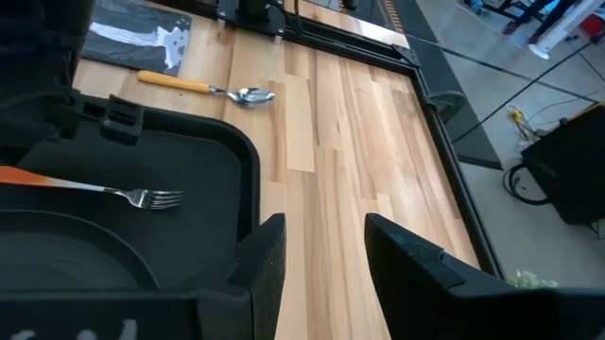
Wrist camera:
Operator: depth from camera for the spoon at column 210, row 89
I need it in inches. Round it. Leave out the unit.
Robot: 18
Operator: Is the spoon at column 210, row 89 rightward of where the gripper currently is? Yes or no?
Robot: No
